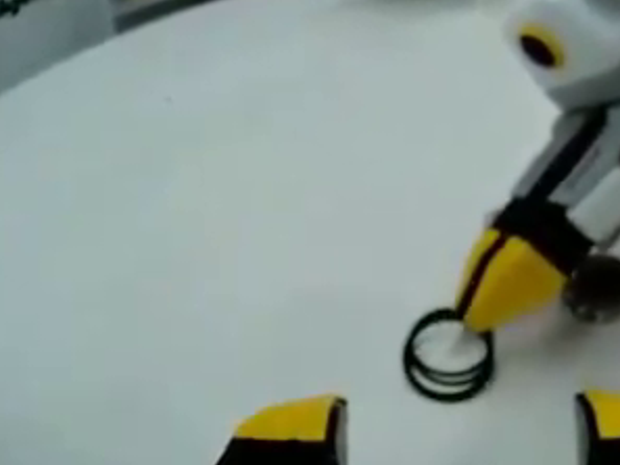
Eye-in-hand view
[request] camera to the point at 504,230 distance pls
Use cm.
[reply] 20.9 centimetres
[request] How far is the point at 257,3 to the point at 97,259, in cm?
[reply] 85.9 centimetres
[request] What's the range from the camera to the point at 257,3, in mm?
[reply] 976 millimetres
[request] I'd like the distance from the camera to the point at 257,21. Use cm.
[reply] 81.2 centimetres
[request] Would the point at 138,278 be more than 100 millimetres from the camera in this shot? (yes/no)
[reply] Yes
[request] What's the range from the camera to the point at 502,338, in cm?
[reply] 21.4 centimetres
